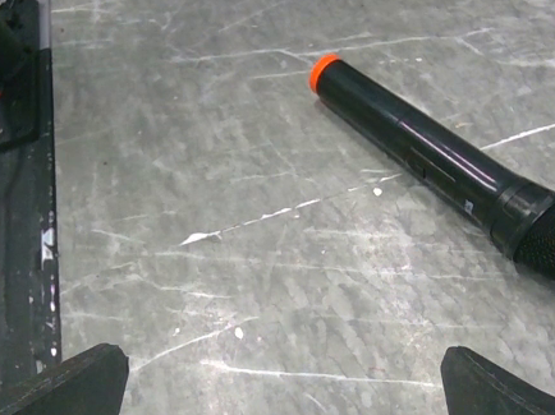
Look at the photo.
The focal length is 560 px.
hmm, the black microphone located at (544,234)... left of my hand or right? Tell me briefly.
The black microphone located at (544,234)? right.
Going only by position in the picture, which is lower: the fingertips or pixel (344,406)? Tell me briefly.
In the picture, pixel (344,406) appears lower than the fingertips.
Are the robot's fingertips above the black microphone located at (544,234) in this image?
No.
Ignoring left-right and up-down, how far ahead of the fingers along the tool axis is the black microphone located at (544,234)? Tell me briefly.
Looks like 14.9 cm.
